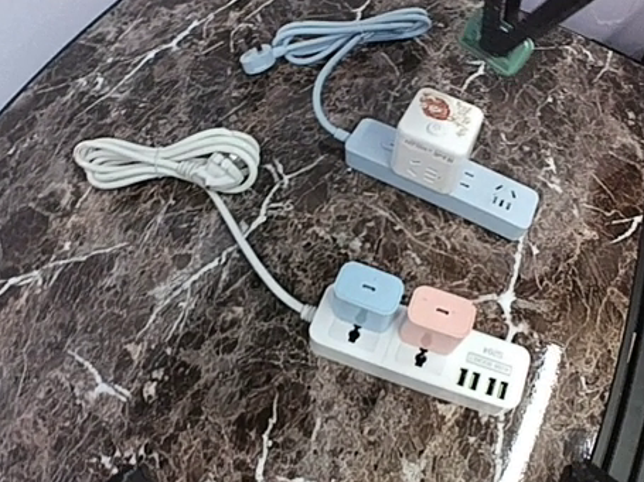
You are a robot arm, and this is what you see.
Input: Which border of the image, left or right, is farther from the light-blue power strip?
1: left
2: right
Output: 1: left
Input: Cropping in from just one edge, from which edge, top or bottom, would the light-blue power strip survive longer than the pink plug?
1: bottom
2: top
Output: 1: bottom
Input: Sweeping upward from the bottom border of the picture, would the light-blue power strip be reached after the pink plug?
1: yes
2: no
Output: 1: yes
Input: To shove the light-blue power strip toward the middle of the image, which side of it do you press on, left or right?
1: right
2: left
Output: 1: right
